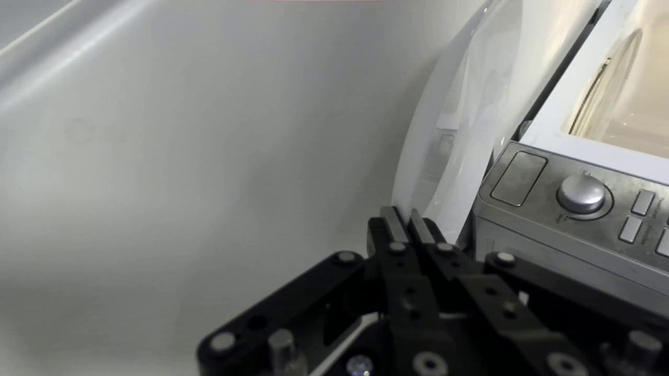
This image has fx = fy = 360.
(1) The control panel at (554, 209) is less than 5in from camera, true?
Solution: No.
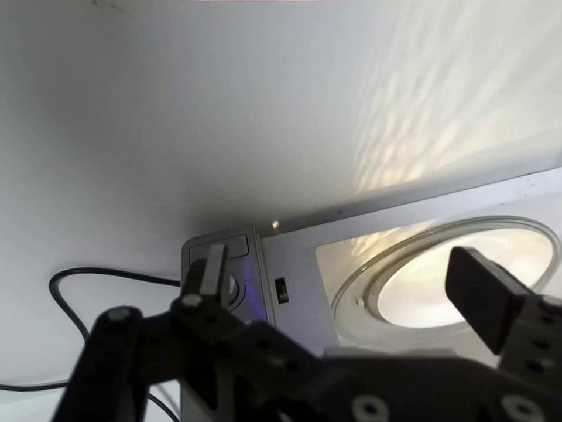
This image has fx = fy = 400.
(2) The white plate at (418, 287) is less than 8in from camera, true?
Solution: No.
